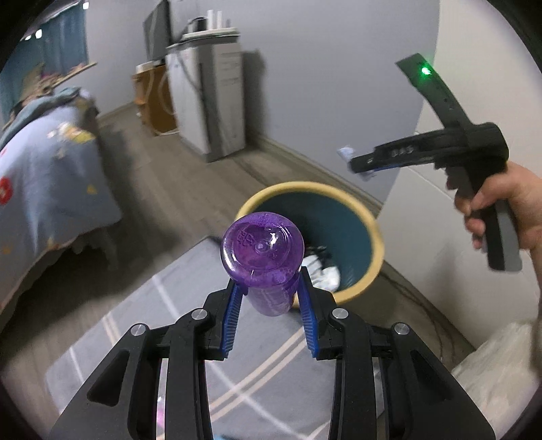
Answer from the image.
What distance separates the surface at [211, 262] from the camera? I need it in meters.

0.333 meters.

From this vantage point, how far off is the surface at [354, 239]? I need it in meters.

0.411 meters.

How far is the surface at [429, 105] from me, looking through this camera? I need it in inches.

11.1 inches.

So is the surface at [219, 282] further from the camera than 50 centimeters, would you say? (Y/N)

N.

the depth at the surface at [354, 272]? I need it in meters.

0.401 meters.

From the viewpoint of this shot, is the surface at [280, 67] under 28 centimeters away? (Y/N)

N.

